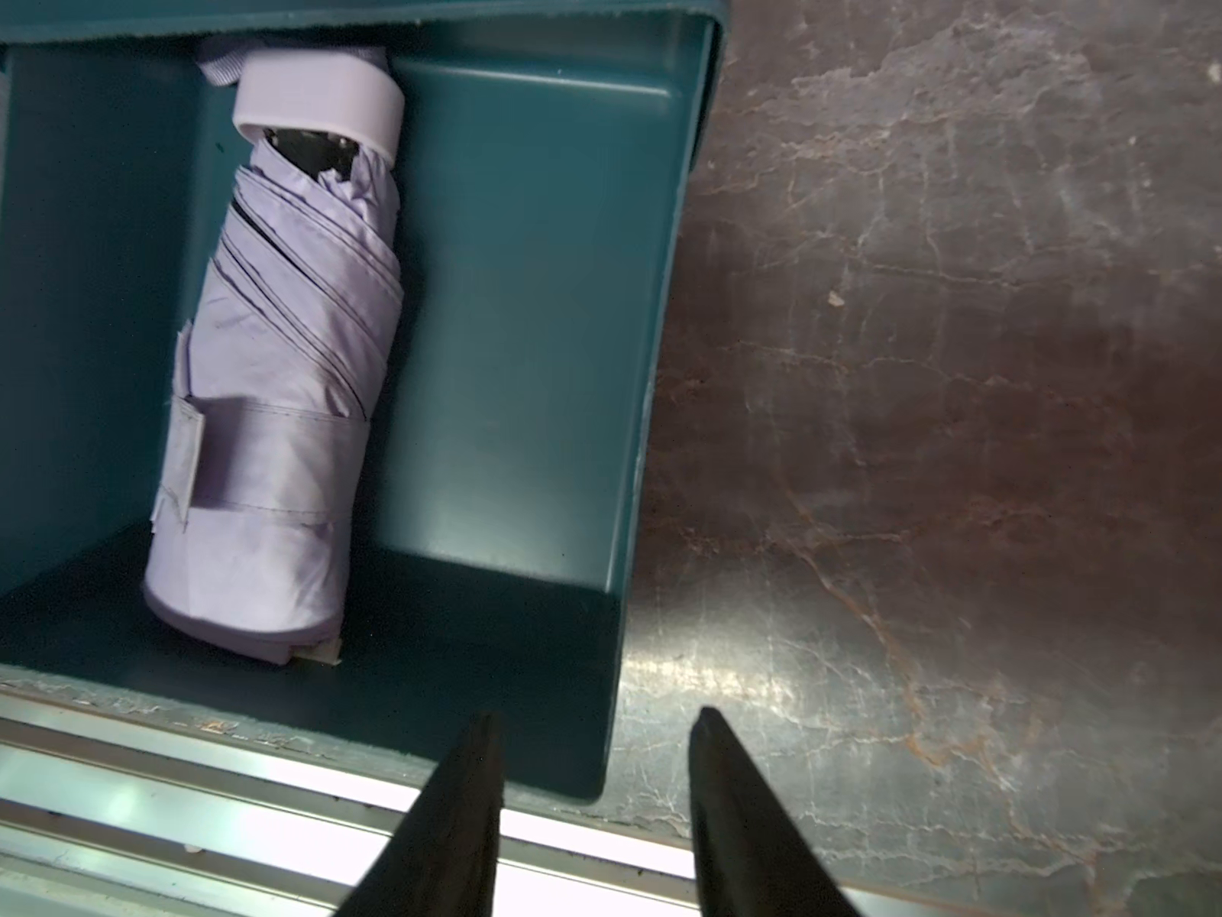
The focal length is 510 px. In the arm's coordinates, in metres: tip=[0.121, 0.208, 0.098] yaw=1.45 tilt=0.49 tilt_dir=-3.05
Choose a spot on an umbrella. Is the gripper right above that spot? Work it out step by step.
Umbrella: pixel (284, 345)
Going straight down, the gripper lands at: (618, 609)
Offset right in the image ≈ -0.097 m
Offset up in the image ≈ 0.080 m
Image right, in the arm's axes = (cos(yaw), sin(yaw)) = (cos(1.45), sin(1.45)) = (0.121, 0.993)
Image up, in the arm's axes = (-sin(yaw), cos(yaw)) = (-0.993, 0.121)
Move = offset right × image right + offset up × image up = -0.097 × (0.121, 0.993) + 0.080 × (-0.993, 0.121) = (-0.091, -0.087) m
Target = tip + move = (0.121, 0.208) + (-0.091, -0.087) = (0.030, 0.121) m
Length of the move = √((-0.091)² + (-0.087)²) = 0.126 m
Lined up (within 0.02 m)? 0.126 ≥ 0.02, so no
